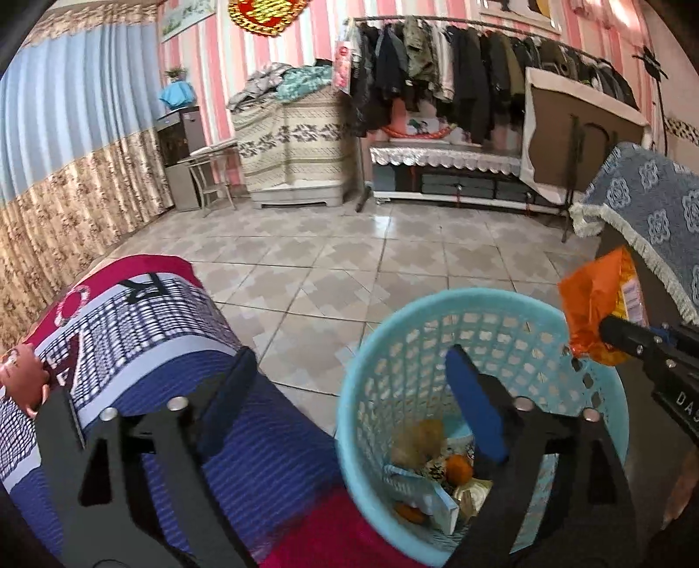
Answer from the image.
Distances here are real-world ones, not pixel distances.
The estimated distance from pixel column 257, row 159 to pixel column 370, row 261 is 116 centimetres.
In camera coordinates, pixel column 257, row 159 has a depth of 170 centimetres.
Of the two, pixel column 168, row 163 and pixel column 163, row 375, the one nearest the camera is pixel column 163, row 375.
The estimated depth of pixel column 370, row 261 from the camera is 124 centimetres.
Between pixel column 273, row 456 and pixel column 382, row 140, the one more in the foreground is pixel column 273, row 456.
Along the camera's viewing axis, pixel column 542, row 399 is 23 centimetres out.
